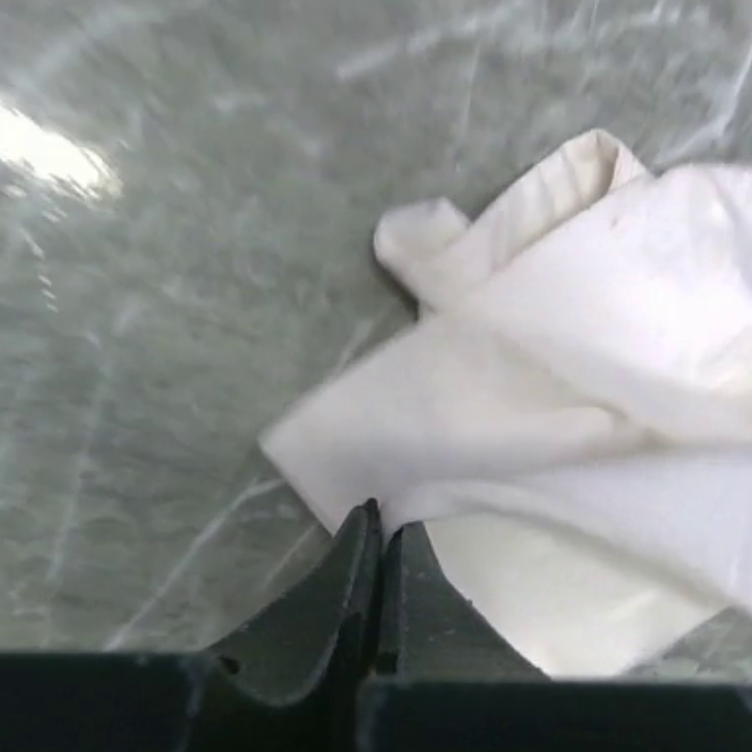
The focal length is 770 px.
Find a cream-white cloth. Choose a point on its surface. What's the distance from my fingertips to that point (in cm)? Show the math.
Where the fingertips would meet: at (391, 527), depth: about 14.9 cm
Cream-white cloth: at (686, 392), depth: about 32.5 cm
Forward = object depth - fingertip depth = 32.5 - 14.9 = 17.6 cm
Right of the fingertips: about 11.7 cm
Down from the fingertips: about -3.6 cm
Distance = sqrt(forward^2 + right^2 + down^2) = sqrt(17.6^2 + 11.7^2 + (-3.6)^2) = 21.4 cm
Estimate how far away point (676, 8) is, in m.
0.31
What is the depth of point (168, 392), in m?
0.26
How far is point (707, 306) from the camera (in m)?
0.32
